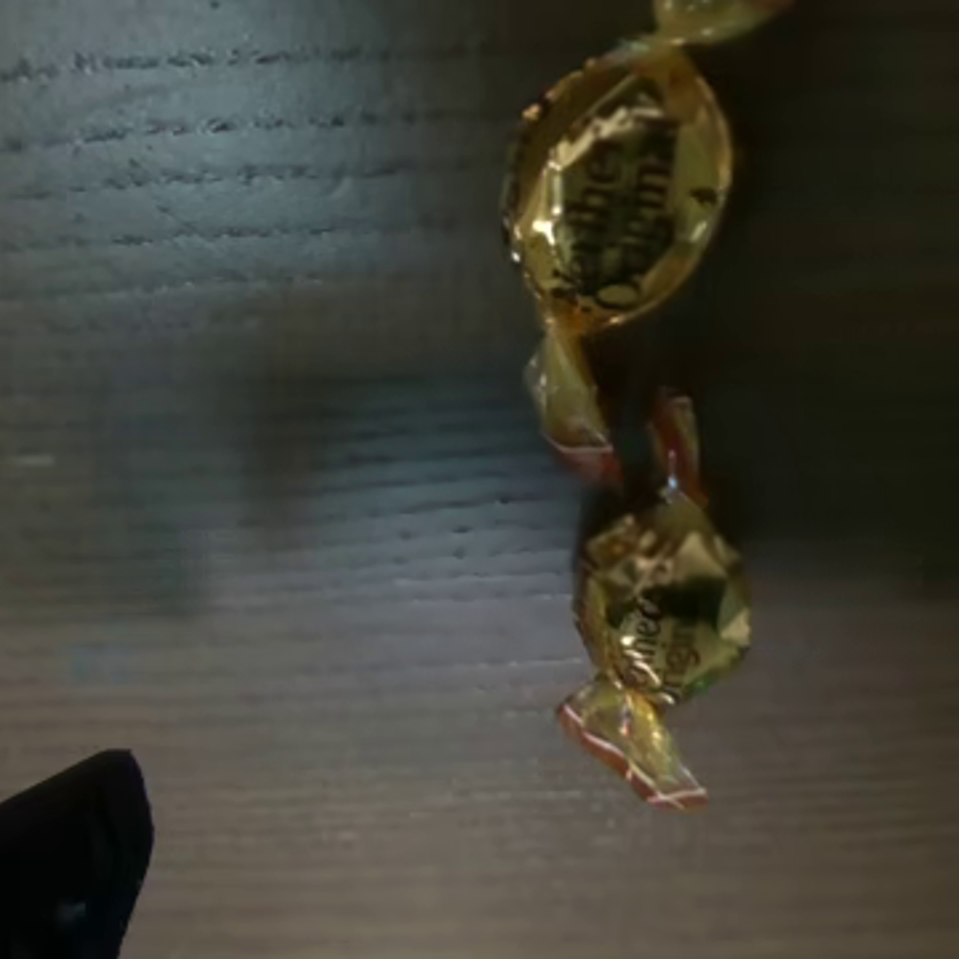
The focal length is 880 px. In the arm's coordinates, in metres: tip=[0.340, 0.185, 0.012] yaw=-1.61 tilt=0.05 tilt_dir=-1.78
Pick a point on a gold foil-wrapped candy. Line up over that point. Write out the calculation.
Gold foil-wrapped candy: pixel (661, 595)
Spot straight below the gripper: (566, 614)
Gap right in the image ~ 0.011 m
Gap up in the image ~ 0.013 m
Image right, in the arm's axes = (cos(yaw), sin(yaw)) = (cos(-1.61), sin(-1.61)) = (-0.039, -0.999)
Image up, in the arm's axes = (-sin(yaw), cos(yaw)) = (0.999, -0.039)
Move = gap right * image right + gap up * image up = 0.011 * (-0.039, -0.999) + 0.013 * (0.999, -0.039) = (0.013, -0.011) m
Goal = tip + move = (0.340, 0.185) + (0.013, -0.011) = (0.353, 0.174) m
Length of the move = sqrt(0.013**2 + (-0.011)**2) = 0.017 m
Lined up before the move (within 0.02 m)? 0.017 < 0.02, so yes
